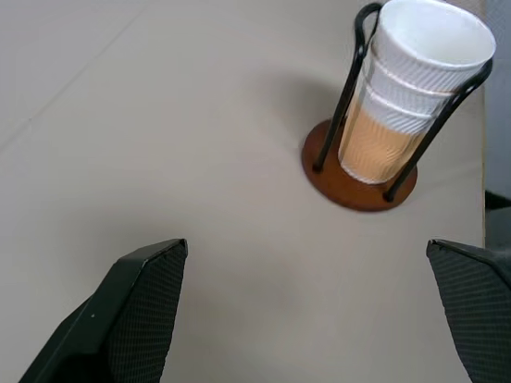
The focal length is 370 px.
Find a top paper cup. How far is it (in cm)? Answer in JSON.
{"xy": [431, 43], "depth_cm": 22.6}
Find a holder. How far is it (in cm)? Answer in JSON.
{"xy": [359, 196], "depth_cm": 30.4}
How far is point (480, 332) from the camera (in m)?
0.078
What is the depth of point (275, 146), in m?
0.331
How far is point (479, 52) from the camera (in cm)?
21.6
